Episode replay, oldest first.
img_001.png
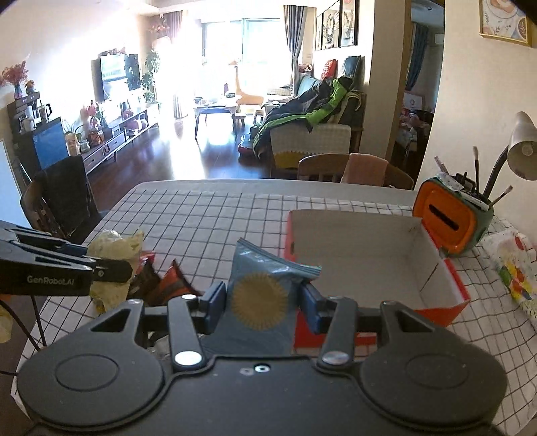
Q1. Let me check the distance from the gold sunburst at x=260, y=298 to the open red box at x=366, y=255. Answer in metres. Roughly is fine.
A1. 0.4

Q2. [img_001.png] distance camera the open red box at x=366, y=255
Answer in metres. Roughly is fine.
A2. 0.5

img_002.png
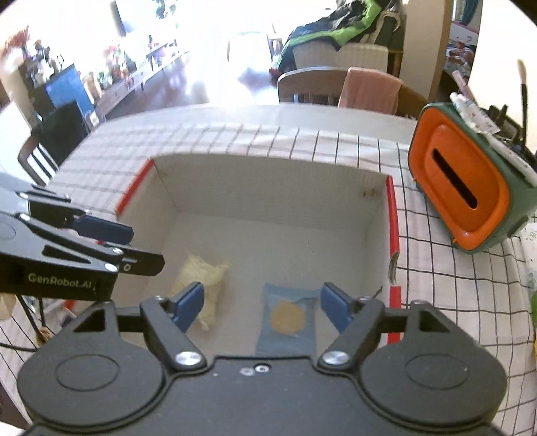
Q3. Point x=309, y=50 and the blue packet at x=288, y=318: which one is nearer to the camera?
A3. blue packet at x=288, y=318

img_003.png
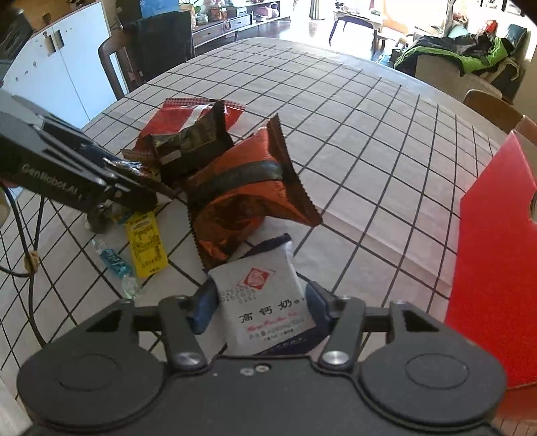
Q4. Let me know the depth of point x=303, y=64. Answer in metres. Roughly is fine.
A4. 0.4

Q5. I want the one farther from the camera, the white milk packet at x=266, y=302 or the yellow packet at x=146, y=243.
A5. yellow packet

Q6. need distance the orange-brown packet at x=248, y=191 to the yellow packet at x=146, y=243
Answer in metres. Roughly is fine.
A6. 0.1

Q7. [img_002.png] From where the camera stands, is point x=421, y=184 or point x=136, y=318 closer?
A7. point x=136, y=318

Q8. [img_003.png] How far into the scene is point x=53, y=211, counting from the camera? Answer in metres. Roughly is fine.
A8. 0.2

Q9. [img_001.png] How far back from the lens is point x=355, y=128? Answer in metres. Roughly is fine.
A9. 1.9

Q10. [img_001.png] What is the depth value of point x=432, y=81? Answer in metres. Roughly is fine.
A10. 3.1

